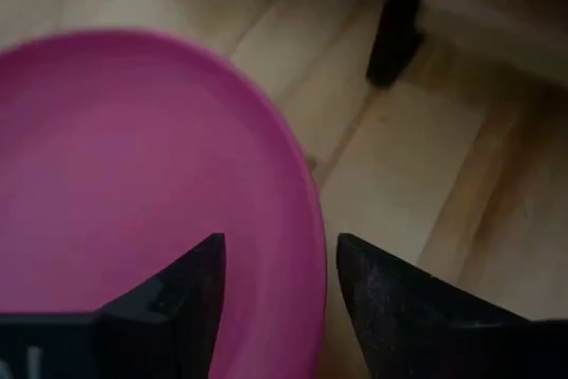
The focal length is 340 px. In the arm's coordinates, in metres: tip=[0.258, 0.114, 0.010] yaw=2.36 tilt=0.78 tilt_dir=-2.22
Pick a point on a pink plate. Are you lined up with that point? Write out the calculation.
Pink plate: at (97, 179)
Spot straight below the gripper: (288, 256)
Error right in the image ~ -0.079 m
Error up in the image ~ 0.036 m
Image right, in the arm's axes = (cos(yaw), sin(yaw)) = (cos(2.36), sin(2.36)) = (-0.710, 0.704)
Image up, in the arm's axes = (-sin(yaw), cos(yaw)) = (-0.704, -0.710)
Move = error right * image right + error up * image up = -0.079 * (-0.710, 0.704) + 0.036 * (-0.704, -0.710) = (0.031, -0.081) m
Target = tip + move = (0.258, 0.114) + (0.031, -0.081) = (0.289, 0.033) m
Length of the move = sqrt(0.031**2 + (-0.081)**2) = 0.087 m
Lined up (within 0.02 m)? 0.087 >= 0.02, so no
